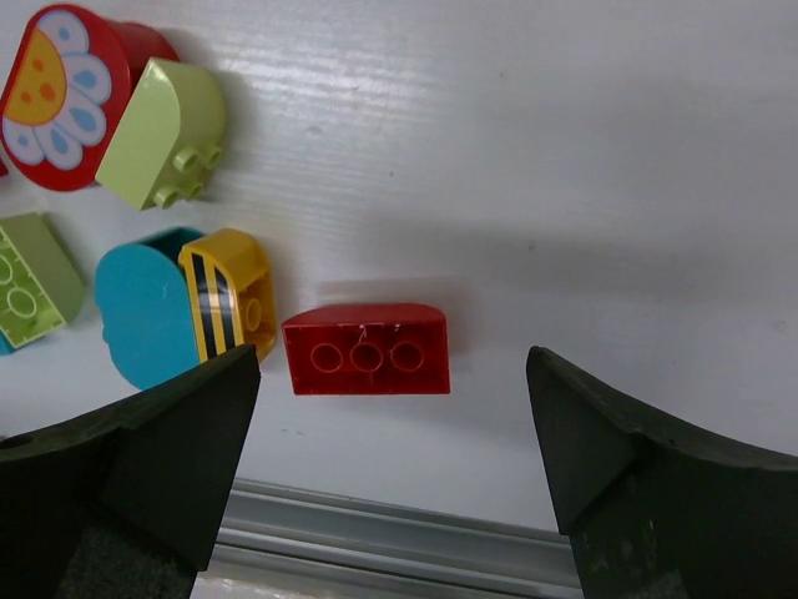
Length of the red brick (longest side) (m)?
Around 0.063 m long.

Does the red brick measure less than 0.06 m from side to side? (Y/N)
Y

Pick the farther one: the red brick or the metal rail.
Farther: the metal rail

